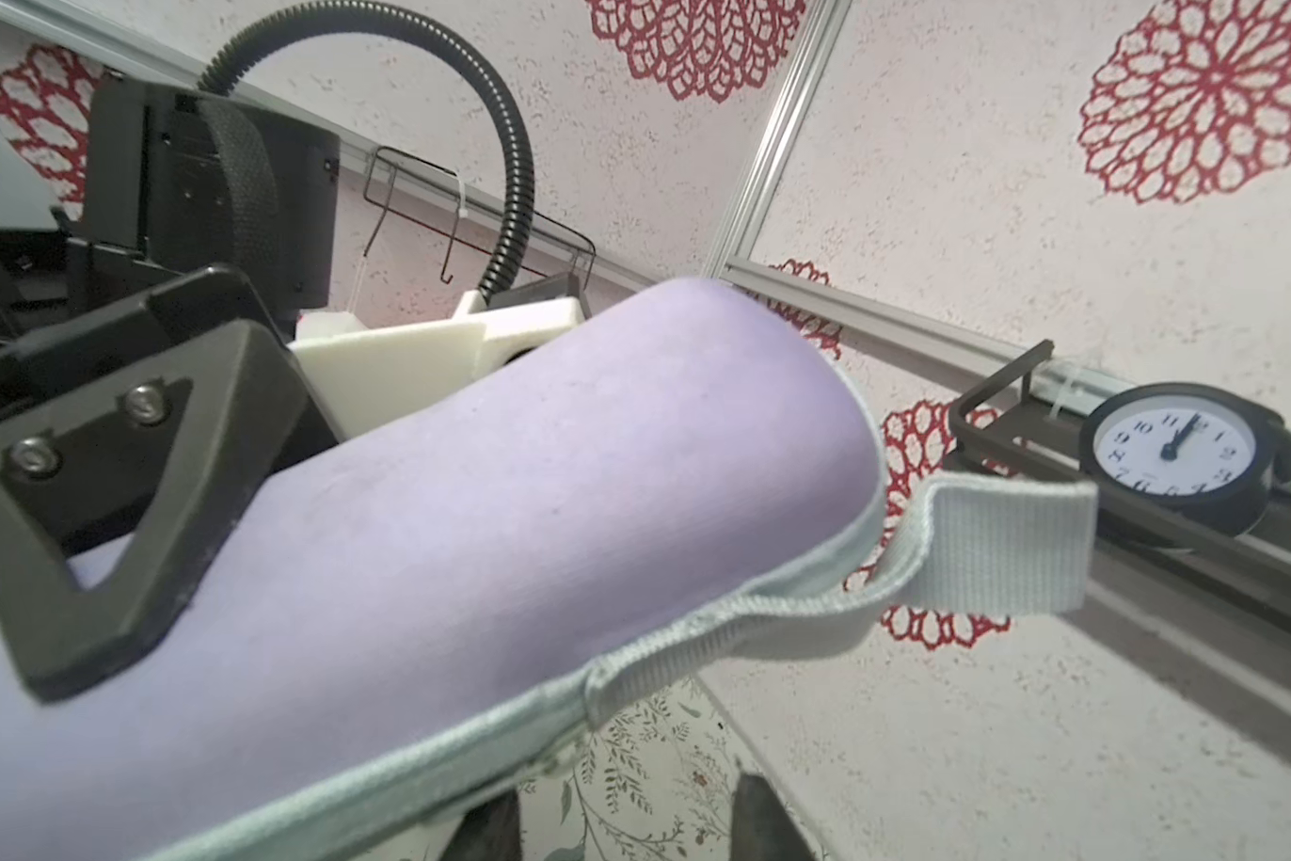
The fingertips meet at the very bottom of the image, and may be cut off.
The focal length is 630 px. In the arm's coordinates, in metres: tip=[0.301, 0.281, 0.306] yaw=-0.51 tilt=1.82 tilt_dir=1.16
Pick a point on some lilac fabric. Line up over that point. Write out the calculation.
Lilac fabric: at (430, 570)
Where the gripper would land: (630, 815)
Offset right in the image ~ -0.038 m
Offset up in the image ~ -0.003 m
Image right, in the arm's axes = (cos(yaw), sin(yaw)) = (cos(-0.51), sin(-0.51)) = (0.873, -0.488)
Image up, in the arm's axes = (-sin(yaw), cos(yaw)) = (0.488, 0.873)
Move = offset right * image right + offset up * image up = -0.038 * (0.873, -0.488) + (-0.003) * (0.488, 0.873) = (-0.035, 0.016) m
Goal = tip + move = (0.301, 0.281) + (-0.035, 0.016) = (0.266, 0.297) m
Distance to move = sqrt((-0.035)**2 + 0.016**2) = 0.038 m
Lined up to begin with (within 0.02 m)? 0.038 >= 0.02, so no
